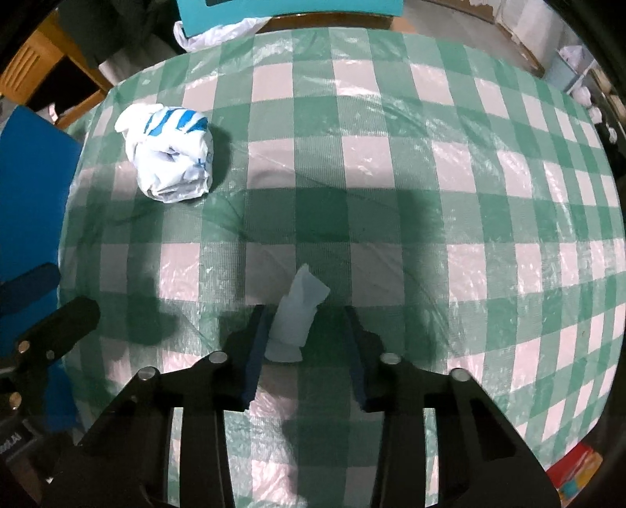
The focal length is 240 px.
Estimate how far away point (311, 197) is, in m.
0.14
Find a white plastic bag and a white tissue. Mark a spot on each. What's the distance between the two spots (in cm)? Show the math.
White plastic bag: pixel (168, 142), depth ≈ 10.1 cm
White tissue: pixel (296, 311), depth ≈ 12.5 cm
Difference in the image plane ≈ 11.0 cm
Depth difference = 12.5 - 10.1 = 2.4 cm
Total distance = √(difference in the image plane² + depth difference²) = √(11.0² + 2.4²) = 11.3 cm
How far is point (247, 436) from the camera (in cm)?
11.4
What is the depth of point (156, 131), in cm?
10.0
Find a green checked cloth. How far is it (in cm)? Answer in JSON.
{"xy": [444, 189], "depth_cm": 12.8}
